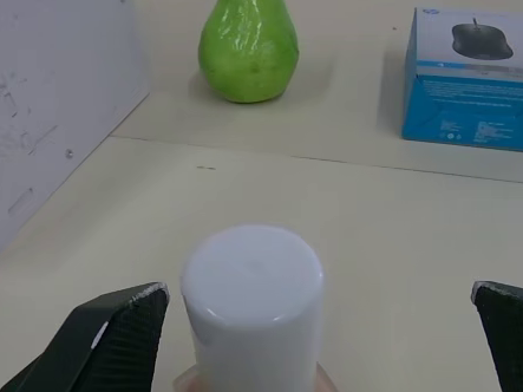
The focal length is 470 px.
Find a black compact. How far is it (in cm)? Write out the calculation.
Location: (476, 41)
Opposite edges: (453, 38), (505, 38)
Size in the image = 505 - 453 = 52 px
Real size: about 3.3 cm
Depth = focal length * real size / size in the image = 470 * 3.3 / 52 = 29.8 cm
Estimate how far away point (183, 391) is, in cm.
11.2
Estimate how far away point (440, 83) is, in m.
0.27
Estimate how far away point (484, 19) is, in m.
0.31
